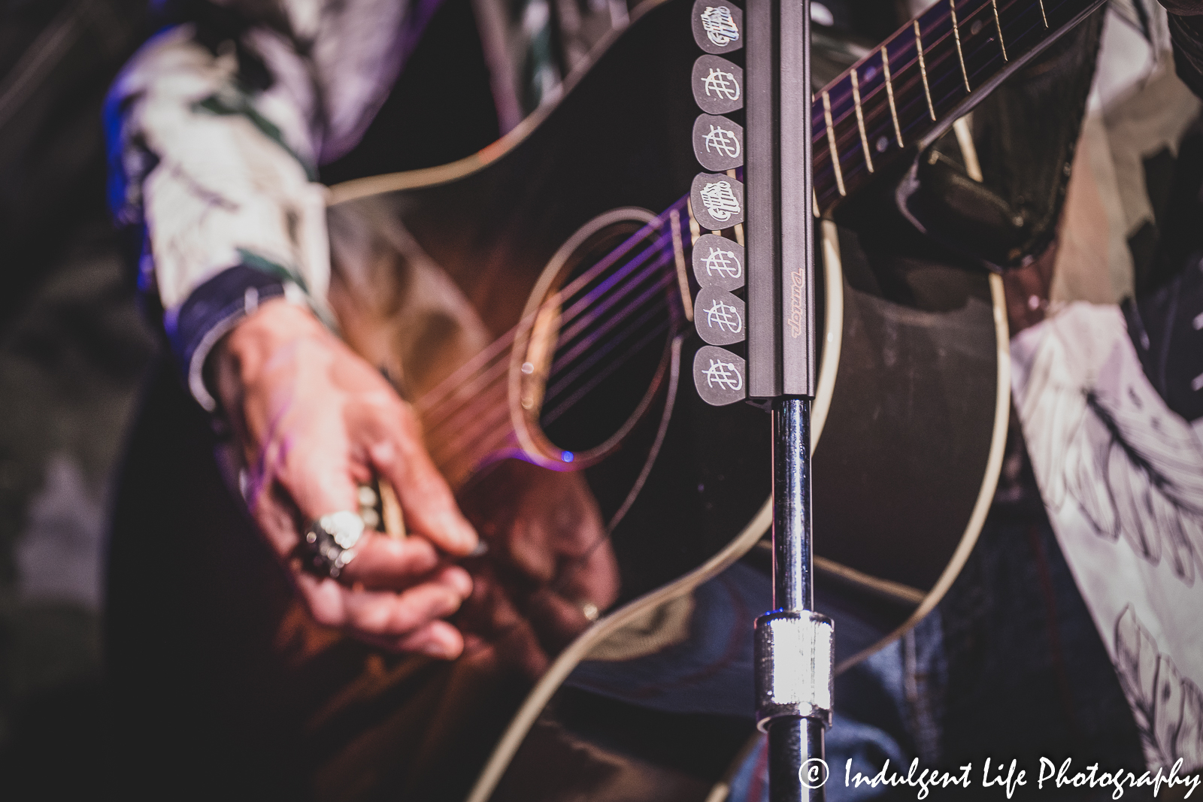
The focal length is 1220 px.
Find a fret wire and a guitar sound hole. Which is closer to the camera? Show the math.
Fret wire: pixel (833, 143), depth: about 44.8 cm
Guitar sound hole: pixel (609, 336), depth: about 52.8 cm
Comparison: 44.8 < 52.8
Closer to the camera: fret wire
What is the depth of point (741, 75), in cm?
36.9
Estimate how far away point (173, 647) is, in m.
0.612
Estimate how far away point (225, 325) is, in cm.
60.8
